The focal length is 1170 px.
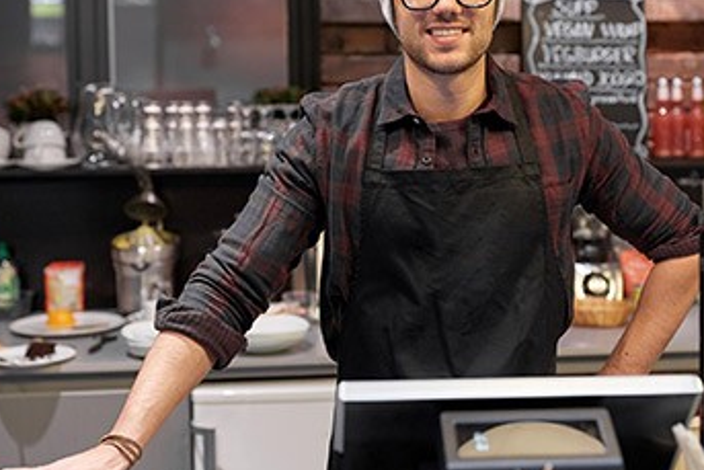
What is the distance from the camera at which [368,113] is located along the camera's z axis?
7.05 ft

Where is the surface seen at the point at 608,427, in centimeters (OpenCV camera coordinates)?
(28, 21, 126)

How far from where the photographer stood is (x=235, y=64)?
4.10 m

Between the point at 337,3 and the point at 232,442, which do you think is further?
the point at 337,3

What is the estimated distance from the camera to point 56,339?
3386mm

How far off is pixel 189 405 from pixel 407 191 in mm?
1193

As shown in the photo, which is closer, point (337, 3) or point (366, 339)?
point (366, 339)

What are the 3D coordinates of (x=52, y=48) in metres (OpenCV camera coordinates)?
(-1.02, -0.64, 4.05)

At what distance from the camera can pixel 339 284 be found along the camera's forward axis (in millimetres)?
2171

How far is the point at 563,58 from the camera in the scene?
366cm

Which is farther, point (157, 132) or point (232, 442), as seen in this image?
point (157, 132)

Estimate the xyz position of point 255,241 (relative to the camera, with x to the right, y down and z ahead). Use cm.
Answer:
(-16, 1, 202)

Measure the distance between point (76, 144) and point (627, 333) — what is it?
2120 millimetres

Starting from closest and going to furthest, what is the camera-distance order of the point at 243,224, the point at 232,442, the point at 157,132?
the point at 243,224, the point at 232,442, the point at 157,132

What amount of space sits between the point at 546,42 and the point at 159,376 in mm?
2249

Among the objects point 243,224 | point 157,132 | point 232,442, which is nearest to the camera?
point 243,224

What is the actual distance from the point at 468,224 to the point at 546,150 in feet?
0.68

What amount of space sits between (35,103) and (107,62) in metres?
0.41

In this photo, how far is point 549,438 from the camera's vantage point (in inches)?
49.2

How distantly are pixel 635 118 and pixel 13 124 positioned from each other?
77.3 inches

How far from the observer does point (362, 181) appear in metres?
2.13

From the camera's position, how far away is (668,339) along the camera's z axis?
2.26 m

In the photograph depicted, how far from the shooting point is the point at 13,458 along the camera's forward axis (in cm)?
310
